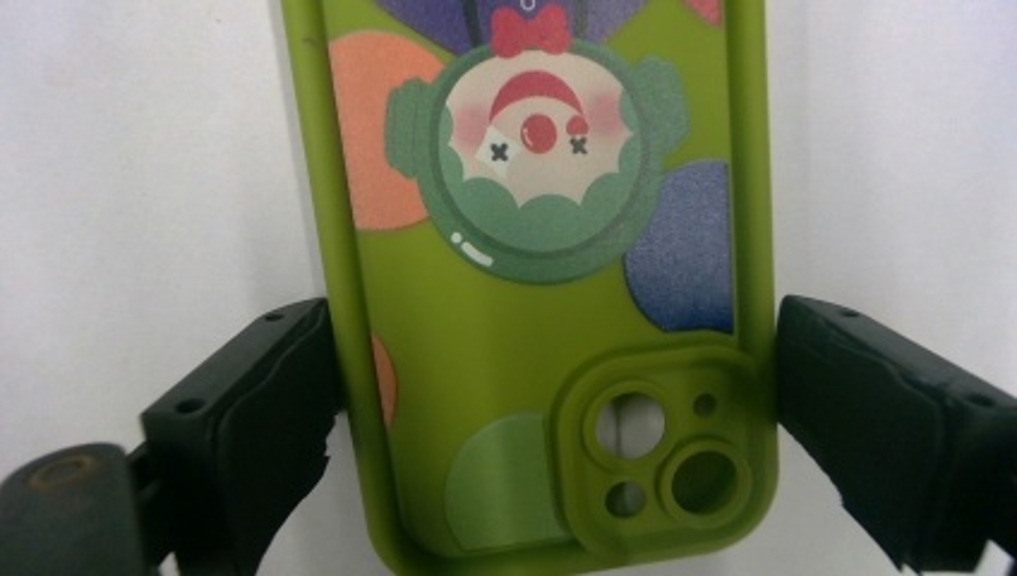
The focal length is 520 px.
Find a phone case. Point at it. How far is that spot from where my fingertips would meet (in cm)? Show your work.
Where the fingertips would meet: pixel (548, 318), depth ≈ 11.2 cm
Phone case: pixel (536, 130), depth ≈ 7.3 cm
Ahead = object depth - fingertip depth = 7.3 - 11.2 = -3.9 cm
Right of the fingertips ≈ -0.5 cm
Down from the fingertips ≈ -2.9 cm
Distance = sqrt(ahead^2 + right^2 + down^2) = sqrt((-3.9)^2 + (-0.5)^2 + (-2.9)^2) = 4.9 cm
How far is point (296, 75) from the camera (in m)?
0.072
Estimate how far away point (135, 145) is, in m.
0.091
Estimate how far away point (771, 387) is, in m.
0.083
